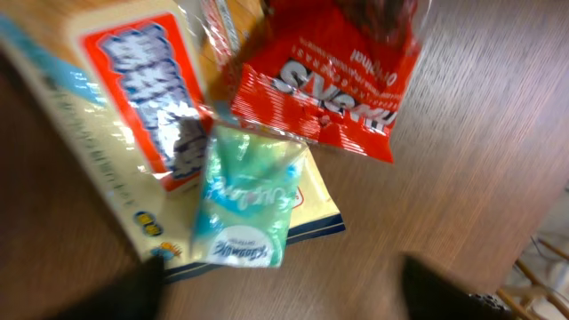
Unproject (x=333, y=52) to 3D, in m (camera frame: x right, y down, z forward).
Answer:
(0.027, -0.055, 0.150)

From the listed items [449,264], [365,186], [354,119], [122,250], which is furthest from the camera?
[449,264]

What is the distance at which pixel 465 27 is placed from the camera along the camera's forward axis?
208mm

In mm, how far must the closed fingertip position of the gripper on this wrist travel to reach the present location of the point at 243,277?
158

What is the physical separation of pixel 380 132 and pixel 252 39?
0.326ft

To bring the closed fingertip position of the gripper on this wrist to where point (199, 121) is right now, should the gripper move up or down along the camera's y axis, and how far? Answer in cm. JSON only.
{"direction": "up", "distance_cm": 5.5}

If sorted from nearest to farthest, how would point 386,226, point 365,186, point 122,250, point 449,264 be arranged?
point 122,250, point 365,186, point 386,226, point 449,264

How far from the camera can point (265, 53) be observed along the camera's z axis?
0.484 feet

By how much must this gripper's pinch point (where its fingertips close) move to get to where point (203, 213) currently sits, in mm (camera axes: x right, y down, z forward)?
(-42, -6, 58)

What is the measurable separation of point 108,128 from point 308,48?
10.7 centimetres

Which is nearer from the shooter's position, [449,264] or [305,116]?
[305,116]

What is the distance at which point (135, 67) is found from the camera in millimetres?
136

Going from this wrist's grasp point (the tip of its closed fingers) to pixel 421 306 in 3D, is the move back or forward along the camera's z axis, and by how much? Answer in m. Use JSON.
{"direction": "back", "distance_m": 0.019}

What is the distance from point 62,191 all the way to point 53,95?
7.9 cm

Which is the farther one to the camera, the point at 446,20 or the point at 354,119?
the point at 446,20

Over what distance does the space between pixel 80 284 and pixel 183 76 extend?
170 mm

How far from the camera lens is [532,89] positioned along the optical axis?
244 mm

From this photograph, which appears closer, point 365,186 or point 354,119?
point 354,119

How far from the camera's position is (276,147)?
15.5 centimetres

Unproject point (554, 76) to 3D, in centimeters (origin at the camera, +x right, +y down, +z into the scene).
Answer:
(23.2, -7.1, 24.4)

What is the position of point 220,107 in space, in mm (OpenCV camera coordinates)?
(-33, -28, 158)

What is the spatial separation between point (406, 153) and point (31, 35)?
0.24m

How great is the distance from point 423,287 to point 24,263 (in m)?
0.24

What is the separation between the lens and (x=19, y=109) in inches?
6.28

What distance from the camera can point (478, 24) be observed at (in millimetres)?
210

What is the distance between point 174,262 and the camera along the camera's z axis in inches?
7.21

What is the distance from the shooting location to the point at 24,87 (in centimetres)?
15.7
